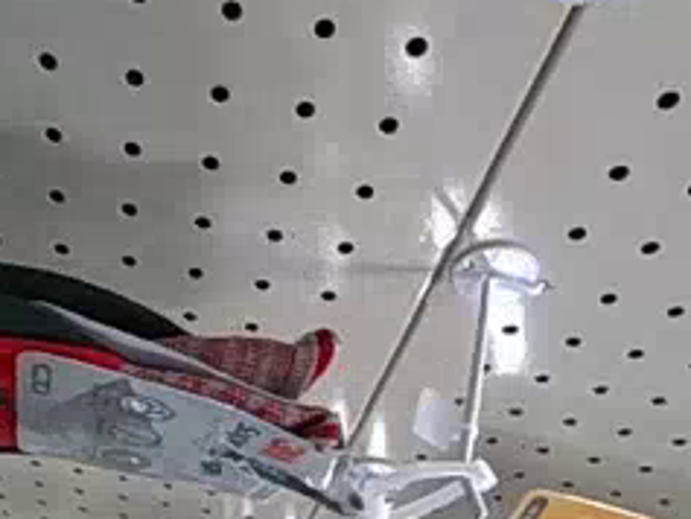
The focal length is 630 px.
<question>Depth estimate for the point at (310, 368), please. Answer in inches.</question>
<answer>The point at (310, 368) sits about 6.6 inches away.</answer>
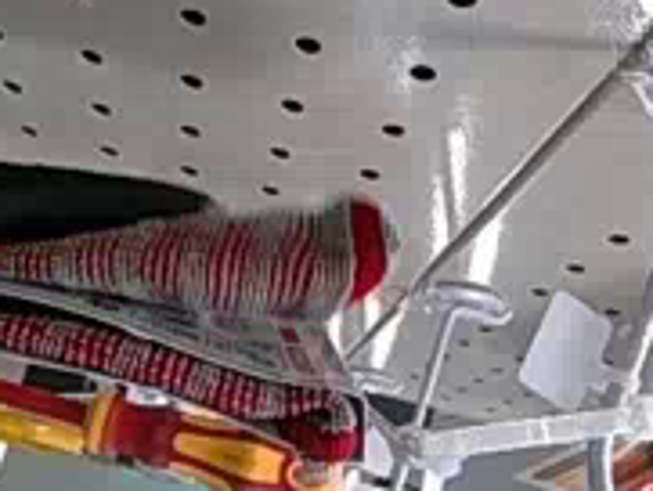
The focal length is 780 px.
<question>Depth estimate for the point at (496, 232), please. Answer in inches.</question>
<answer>The point at (496, 232) sits about 10.7 inches away.</answer>
